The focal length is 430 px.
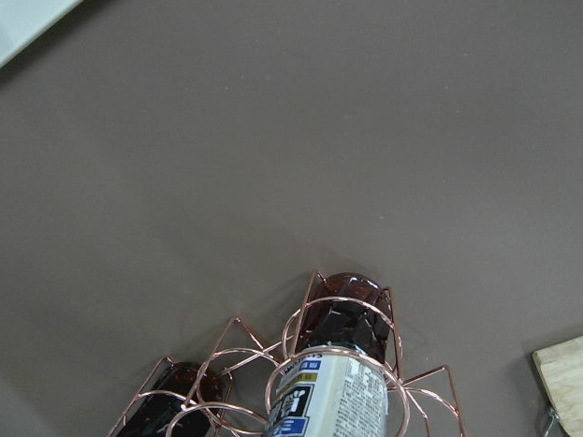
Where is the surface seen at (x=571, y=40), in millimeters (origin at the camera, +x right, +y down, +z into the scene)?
(182, -116, 280)

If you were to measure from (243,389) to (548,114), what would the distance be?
349 mm

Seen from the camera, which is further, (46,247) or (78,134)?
(46,247)

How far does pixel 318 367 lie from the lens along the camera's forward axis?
0.803 ft

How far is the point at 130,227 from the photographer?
0.364 meters

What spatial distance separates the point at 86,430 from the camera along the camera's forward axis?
0.465 m

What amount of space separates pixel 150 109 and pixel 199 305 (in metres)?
0.173

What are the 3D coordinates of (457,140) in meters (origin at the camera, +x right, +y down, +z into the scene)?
(0.119, -0.056, 0.311)

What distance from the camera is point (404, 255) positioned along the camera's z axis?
0.350m

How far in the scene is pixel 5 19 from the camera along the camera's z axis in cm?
30.9

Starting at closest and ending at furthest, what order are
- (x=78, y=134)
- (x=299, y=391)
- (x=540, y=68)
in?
1. (x=299, y=391)
2. (x=540, y=68)
3. (x=78, y=134)

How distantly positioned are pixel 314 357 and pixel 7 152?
29.5cm

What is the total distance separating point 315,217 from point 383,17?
0.150 m

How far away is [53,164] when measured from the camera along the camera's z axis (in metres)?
0.349

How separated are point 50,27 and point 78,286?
217 millimetres

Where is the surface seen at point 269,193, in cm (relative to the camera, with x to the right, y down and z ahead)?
(-1.7, -2.0, 34.0)

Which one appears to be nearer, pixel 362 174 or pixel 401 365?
pixel 362 174

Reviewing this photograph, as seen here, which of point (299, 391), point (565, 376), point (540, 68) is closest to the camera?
point (299, 391)

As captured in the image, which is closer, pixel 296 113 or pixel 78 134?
pixel 296 113

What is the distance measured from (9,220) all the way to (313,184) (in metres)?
0.265

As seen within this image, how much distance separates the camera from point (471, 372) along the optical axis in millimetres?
386

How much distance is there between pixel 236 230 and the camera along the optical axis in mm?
356

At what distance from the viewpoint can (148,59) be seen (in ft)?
1.018
